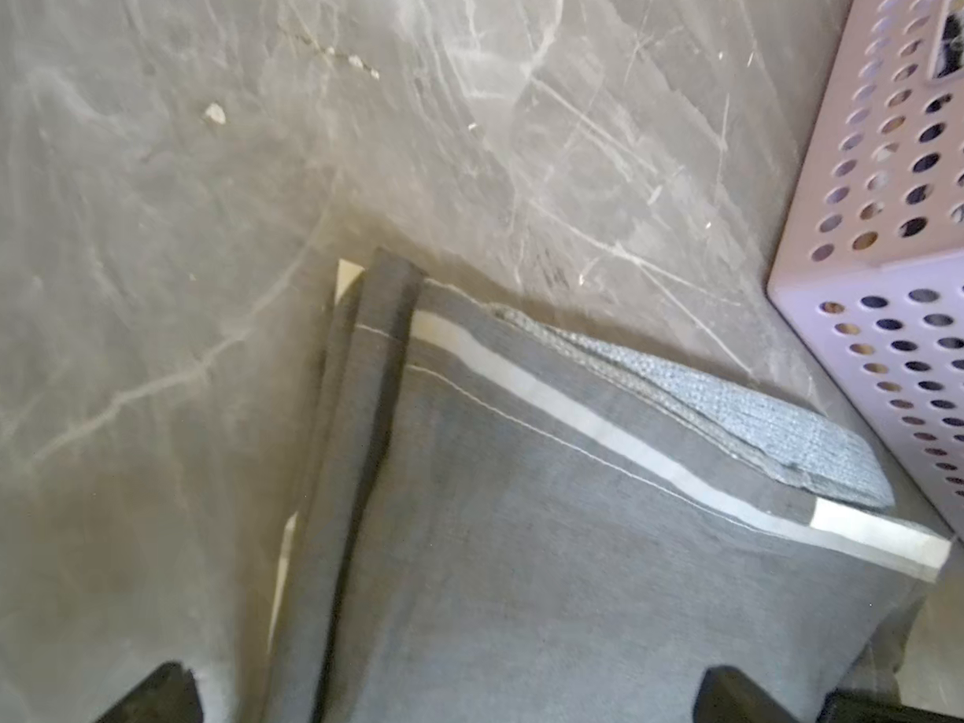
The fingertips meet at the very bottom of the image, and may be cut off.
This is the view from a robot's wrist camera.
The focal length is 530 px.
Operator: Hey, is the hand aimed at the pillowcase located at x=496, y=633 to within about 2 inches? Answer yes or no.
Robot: Yes
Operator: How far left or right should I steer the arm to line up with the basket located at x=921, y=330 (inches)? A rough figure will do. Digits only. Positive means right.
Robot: +7
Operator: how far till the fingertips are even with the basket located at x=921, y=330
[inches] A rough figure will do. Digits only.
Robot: 5
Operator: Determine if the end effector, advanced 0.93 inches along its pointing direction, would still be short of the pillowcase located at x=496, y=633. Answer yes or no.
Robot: Yes
